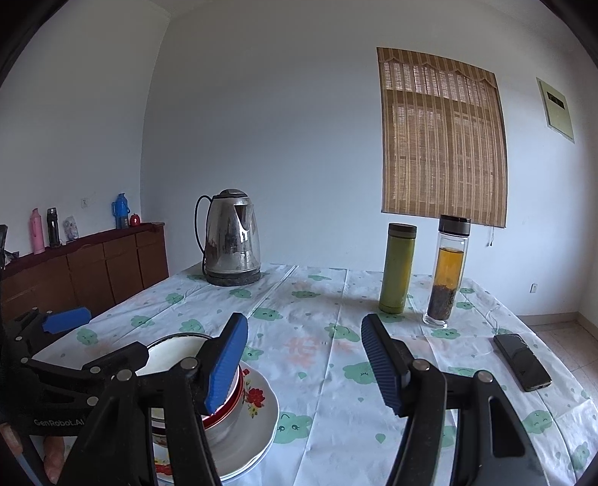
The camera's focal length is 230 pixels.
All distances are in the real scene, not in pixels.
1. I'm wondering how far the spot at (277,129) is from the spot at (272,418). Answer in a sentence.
The estimated distance from the spot at (277,129) to the spot at (272,418) is 1.9 metres.
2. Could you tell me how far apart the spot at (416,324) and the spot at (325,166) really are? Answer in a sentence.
The vector from the spot at (416,324) to the spot at (325,166) has a length of 1.5 metres.
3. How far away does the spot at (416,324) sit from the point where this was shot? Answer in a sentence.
Relative to the camera, the spot at (416,324) sits at a depth of 0.4 metres.
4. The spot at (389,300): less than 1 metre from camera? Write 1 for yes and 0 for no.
1
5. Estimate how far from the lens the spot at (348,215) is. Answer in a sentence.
The spot at (348,215) is at a depth of 1.8 metres.
